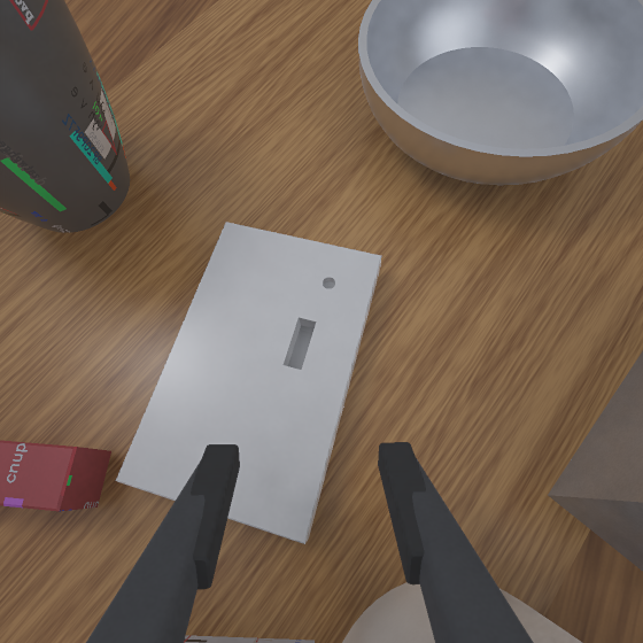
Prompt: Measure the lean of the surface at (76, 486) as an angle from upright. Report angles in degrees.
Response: 0

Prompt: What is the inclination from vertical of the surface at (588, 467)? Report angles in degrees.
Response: 0

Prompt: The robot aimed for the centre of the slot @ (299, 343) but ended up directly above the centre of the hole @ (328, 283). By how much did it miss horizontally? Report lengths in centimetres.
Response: 2.8

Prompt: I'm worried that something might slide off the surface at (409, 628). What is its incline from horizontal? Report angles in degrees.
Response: 90

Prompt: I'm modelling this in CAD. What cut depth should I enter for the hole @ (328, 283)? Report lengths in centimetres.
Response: 0.4

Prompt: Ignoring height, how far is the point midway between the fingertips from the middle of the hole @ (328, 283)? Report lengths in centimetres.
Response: 6.9

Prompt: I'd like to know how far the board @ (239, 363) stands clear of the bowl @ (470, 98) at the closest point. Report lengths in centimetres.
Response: 4.4

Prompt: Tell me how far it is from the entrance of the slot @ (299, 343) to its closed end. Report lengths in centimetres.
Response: 0.9

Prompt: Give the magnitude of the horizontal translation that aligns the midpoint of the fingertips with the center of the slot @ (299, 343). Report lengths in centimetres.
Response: 4.4

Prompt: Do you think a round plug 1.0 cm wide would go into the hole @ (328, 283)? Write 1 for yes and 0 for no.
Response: 0

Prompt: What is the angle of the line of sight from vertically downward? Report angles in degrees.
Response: 21

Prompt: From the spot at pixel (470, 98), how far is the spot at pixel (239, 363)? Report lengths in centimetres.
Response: 17.5

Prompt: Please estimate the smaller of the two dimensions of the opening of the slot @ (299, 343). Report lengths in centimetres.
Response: 0.7

